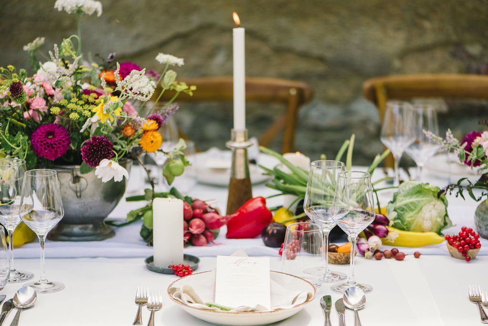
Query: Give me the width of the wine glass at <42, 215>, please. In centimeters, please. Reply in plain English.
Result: The estimated width of the wine glass at <42, 215> is 7.7 cm.
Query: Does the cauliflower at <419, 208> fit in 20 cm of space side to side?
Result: yep
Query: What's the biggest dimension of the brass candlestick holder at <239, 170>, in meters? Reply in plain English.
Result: The true length of the brass candlestick holder at <239, 170>, not its pixel size, is 0.182 m.
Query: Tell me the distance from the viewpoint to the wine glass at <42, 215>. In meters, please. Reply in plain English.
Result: In camera coordinates, the wine glass at <42, 215> has a depth of 1.643 m.
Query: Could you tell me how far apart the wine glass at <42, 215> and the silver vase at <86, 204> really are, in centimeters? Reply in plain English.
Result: In the real scene, the wine glass at <42, 215> and the silver vase at <86, 204> are separated by 22.4 cm, point to point.
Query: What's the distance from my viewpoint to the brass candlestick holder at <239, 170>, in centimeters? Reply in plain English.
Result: From the lens, the brass candlestick holder at <239, 170> is about 204.1 cm away.
